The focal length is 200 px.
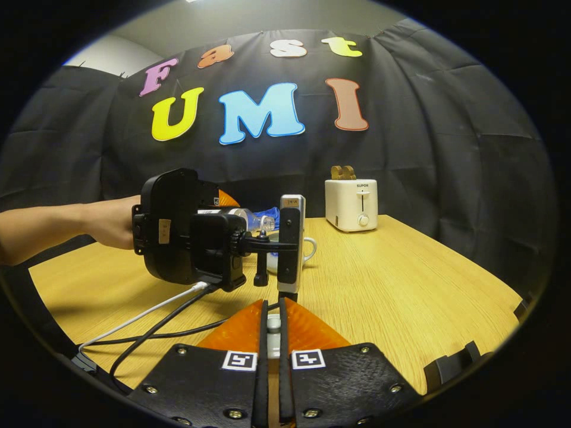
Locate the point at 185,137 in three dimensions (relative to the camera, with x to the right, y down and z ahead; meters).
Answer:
(-0.425, -0.381, 0.681)

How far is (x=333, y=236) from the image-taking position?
0.506 meters

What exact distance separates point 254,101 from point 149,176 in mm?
593

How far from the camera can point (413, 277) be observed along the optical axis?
245 millimetres

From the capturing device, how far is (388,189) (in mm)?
703

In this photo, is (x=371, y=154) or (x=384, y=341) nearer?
(x=384, y=341)

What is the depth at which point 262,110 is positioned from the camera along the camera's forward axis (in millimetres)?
668

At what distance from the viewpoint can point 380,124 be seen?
65.4 cm

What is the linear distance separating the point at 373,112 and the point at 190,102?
806 mm

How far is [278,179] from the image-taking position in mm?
719

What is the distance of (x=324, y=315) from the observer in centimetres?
19.7

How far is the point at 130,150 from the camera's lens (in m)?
0.649

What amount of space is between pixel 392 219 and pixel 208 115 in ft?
2.938

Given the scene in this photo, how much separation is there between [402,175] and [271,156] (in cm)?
54.4

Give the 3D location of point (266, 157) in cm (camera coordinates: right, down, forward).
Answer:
(-7.2, -24.9, 70.4)

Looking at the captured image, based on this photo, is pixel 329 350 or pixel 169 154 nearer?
pixel 329 350

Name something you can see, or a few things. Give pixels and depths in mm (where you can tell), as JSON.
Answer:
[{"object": "teapot", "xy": [306, 248]}, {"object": "table", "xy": [395, 285], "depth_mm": 236}]

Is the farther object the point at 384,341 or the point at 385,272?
the point at 385,272
